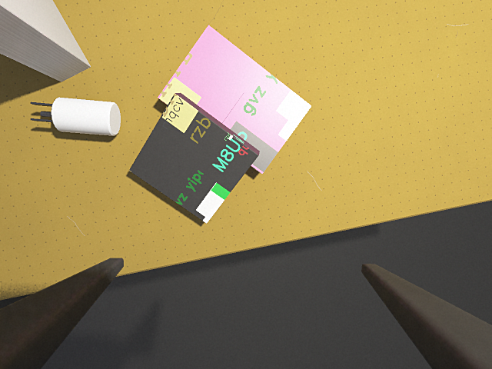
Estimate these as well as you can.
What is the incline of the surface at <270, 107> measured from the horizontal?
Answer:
0 degrees
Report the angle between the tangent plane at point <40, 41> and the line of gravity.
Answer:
0 degrees
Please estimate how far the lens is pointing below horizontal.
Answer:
83 degrees
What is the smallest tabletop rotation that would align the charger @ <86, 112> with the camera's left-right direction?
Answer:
4 degrees
